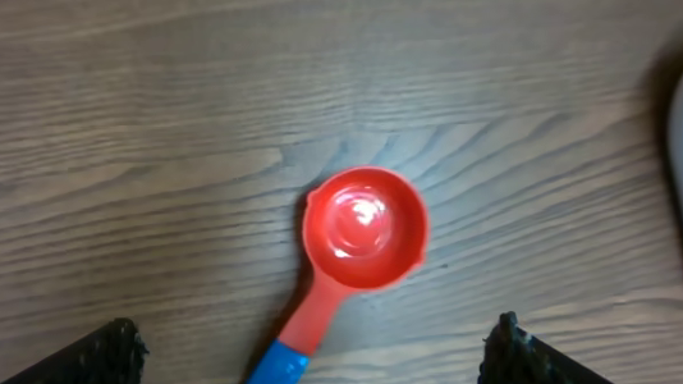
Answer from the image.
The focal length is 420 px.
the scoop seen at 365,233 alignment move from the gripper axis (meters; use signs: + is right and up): [0.02, -0.04]
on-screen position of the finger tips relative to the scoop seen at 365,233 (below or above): below
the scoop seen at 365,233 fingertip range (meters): 0.13
